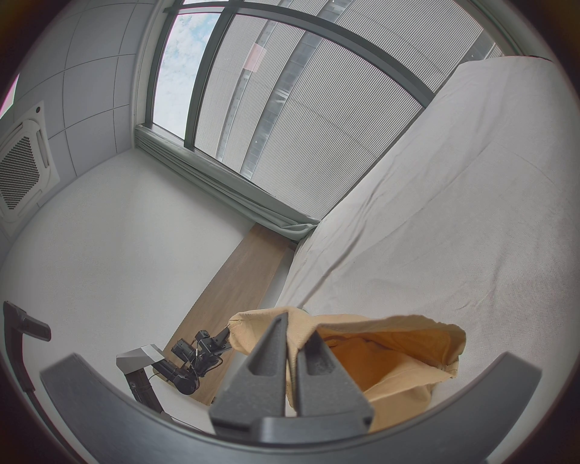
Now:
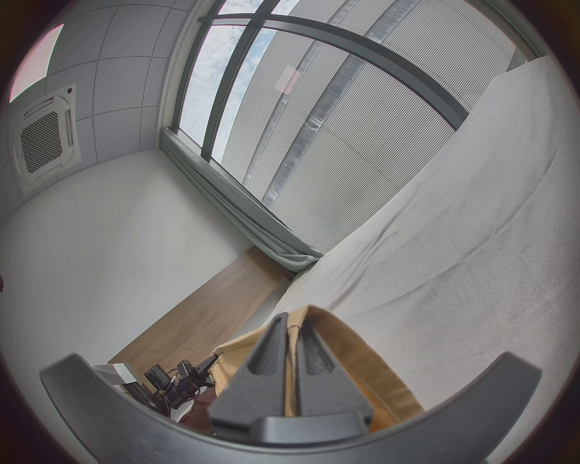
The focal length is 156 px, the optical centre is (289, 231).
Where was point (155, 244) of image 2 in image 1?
[163, 241]
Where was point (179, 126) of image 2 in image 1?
[153, 121]
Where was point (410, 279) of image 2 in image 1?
[398, 220]
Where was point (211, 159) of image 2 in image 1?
[195, 149]
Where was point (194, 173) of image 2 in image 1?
[182, 165]
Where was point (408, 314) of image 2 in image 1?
[401, 237]
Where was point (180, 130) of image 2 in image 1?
[155, 125]
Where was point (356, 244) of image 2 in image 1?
[351, 207]
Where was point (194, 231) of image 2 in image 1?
[197, 221]
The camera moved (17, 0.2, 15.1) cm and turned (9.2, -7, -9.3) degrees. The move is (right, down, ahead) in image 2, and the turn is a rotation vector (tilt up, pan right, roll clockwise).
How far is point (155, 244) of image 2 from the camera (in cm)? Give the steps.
Match in image 1: (163, 241)
Lens distortion: too large to triangulate
Estimated depth ≈ 102.0 cm
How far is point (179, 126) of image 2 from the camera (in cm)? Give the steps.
Match in image 1: (153, 121)
Lens distortion: too large to triangulate
Estimated depth ≈ 165.3 cm
